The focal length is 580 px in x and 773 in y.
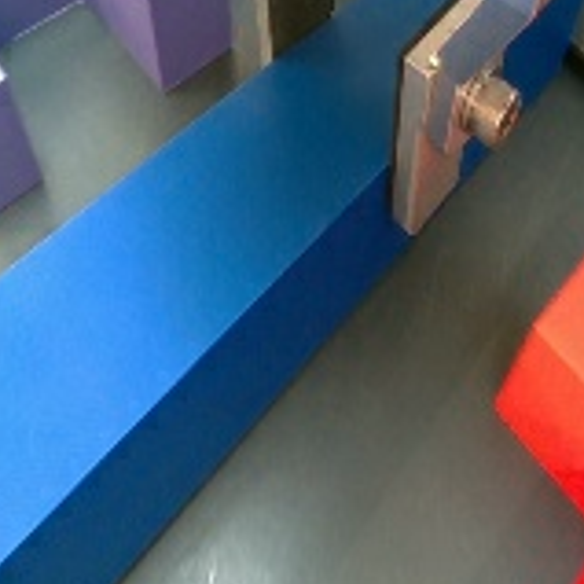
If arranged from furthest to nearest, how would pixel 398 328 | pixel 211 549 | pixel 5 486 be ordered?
pixel 398 328 → pixel 211 549 → pixel 5 486

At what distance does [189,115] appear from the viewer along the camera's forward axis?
0.188 meters

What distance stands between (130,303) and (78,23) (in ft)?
0.433

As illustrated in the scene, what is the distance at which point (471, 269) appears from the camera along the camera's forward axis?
6.43 inches

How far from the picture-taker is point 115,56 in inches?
7.84

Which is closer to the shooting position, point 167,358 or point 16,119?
point 167,358

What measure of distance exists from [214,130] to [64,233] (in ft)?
0.118

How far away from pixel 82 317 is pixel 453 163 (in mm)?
83

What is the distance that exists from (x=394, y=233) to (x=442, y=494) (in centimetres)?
5.0

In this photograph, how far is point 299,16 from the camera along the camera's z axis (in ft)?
0.465

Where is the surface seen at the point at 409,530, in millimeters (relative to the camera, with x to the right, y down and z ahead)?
(27, 41, 133)

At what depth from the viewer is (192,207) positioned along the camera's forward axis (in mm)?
118

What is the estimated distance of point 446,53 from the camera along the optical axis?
0.338 ft

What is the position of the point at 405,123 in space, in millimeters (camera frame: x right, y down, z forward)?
(23, -25, 112)

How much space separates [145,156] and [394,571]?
116 mm

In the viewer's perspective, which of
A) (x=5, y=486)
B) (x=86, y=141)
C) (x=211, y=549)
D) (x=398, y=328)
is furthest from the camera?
(x=86, y=141)

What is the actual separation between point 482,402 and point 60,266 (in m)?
0.103

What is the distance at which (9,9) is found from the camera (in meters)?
0.196

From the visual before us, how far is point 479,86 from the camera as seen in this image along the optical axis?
106mm

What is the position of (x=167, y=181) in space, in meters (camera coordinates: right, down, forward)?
(-0.026, -0.018, 0.121)

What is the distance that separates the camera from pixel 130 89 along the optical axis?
0.193m

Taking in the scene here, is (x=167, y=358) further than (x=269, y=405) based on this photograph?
No

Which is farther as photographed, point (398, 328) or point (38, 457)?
point (398, 328)
